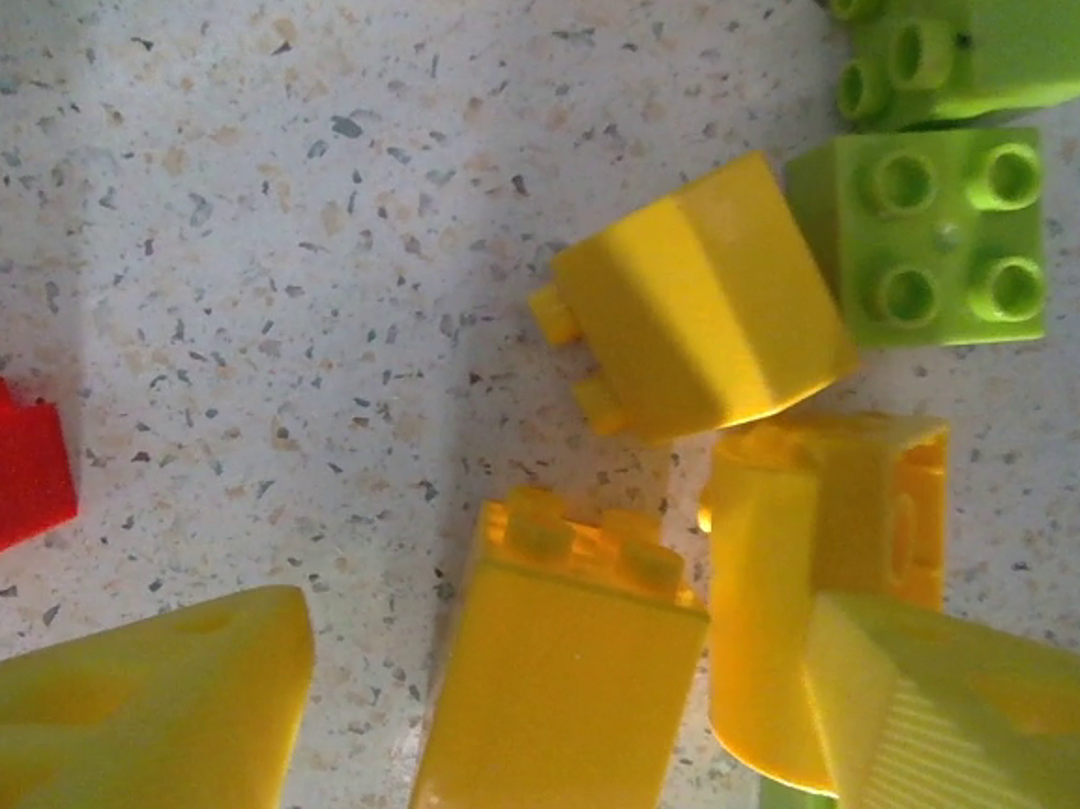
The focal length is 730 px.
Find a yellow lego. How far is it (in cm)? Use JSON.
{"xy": [699, 298], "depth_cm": 9.4}
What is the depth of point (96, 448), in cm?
11.8
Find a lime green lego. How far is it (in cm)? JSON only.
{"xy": [918, 223], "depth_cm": 10.5}
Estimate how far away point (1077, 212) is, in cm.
12.7
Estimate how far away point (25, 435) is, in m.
0.109
